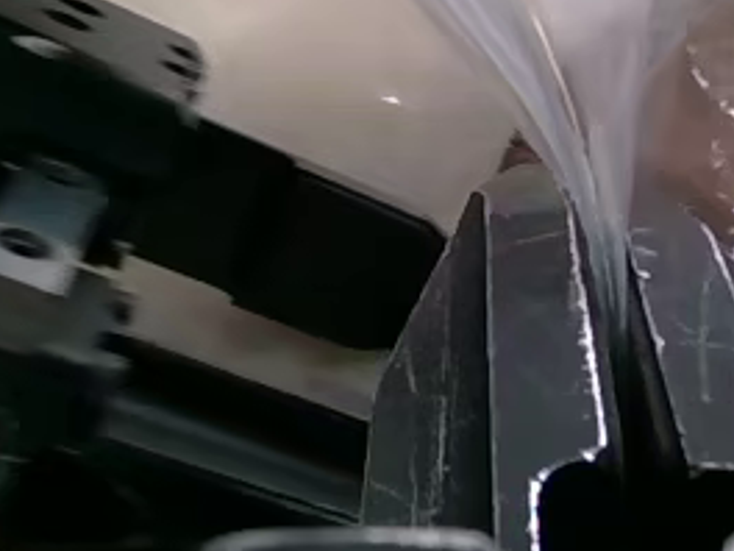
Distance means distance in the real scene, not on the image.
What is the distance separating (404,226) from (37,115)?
6.5 cm

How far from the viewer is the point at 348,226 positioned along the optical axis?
0.167 m

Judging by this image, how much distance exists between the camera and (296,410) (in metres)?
0.127

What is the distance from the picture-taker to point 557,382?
0.068m

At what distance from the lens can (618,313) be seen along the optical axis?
7.8cm

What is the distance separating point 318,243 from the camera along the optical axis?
16.8 cm

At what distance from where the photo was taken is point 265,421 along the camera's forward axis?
12.3 centimetres

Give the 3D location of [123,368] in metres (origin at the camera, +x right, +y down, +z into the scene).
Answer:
(-0.024, 0.009, 0.113)

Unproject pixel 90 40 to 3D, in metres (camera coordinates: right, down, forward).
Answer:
(-0.030, -0.026, 0.123)

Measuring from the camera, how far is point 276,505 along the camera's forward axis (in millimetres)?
118

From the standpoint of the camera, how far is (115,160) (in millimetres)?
121

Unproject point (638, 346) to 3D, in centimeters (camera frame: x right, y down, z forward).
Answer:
(1.8, 0.5, 7.4)

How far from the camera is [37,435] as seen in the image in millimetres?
112
